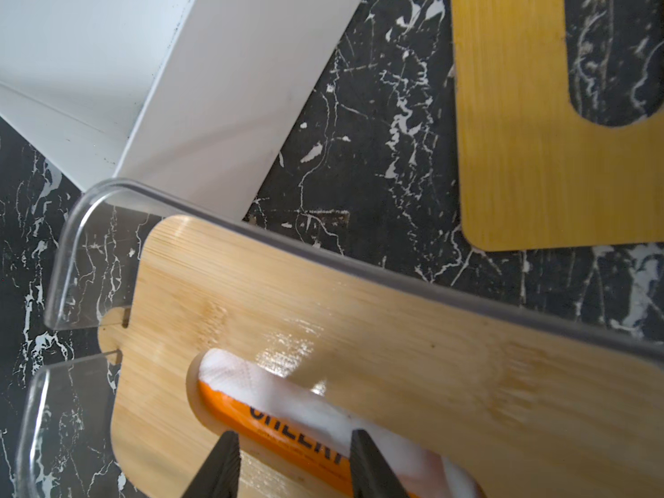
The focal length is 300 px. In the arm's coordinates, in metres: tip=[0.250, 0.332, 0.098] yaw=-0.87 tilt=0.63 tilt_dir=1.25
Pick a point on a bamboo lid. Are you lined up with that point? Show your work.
Bamboo lid: at (436, 336)
Where the gripper would land, going straight down: (307, 431)
Error right in the picture ≈ 0.040 m
Error up in the picture ≈ 0.034 m
Picture right, in the arm's axes = (cos(yaw), sin(yaw)) = (cos(-0.87), sin(-0.87)) = (0.645, -0.764)
Picture up, in the arm's axes = (-sin(yaw), cos(yaw)) = (0.764, 0.645)
Move = error right × picture right + error up × picture up = 0.040 × (0.645, -0.764) + 0.034 × (0.764, 0.645) = (0.052, -0.009) m
New position = tip + move = (0.250, 0.332) + (0.052, -0.009) = (0.302, 0.323) m
Length of the move = √(0.052² + (-0.009)²) = 0.053 m
Lined up (within 0.02 m)? 0.053 ≥ 0.02, so no
